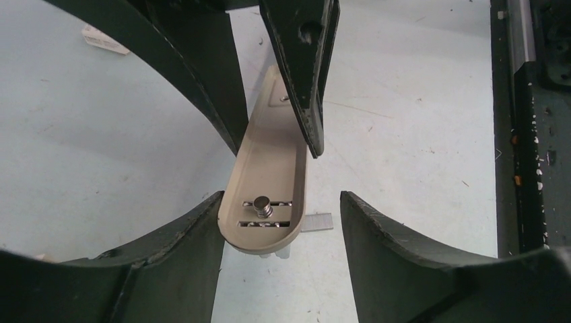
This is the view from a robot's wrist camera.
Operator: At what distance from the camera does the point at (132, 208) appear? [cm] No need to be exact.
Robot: 25
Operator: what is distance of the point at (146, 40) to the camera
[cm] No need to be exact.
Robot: 10
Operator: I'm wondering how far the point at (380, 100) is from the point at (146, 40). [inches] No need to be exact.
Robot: 9
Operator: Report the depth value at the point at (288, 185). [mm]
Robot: 138
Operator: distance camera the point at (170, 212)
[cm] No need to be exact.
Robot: 25
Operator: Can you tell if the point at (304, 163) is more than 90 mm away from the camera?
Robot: yes
